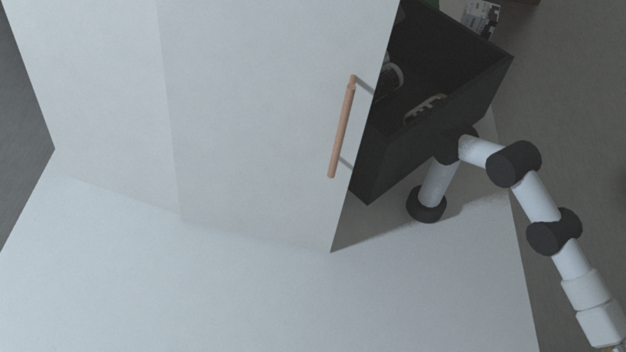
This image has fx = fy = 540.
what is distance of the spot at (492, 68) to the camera I'd say 1.056 meters.
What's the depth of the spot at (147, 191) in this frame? I'd say 0.929 meters.
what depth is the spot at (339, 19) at Depth: 0.586 meters.
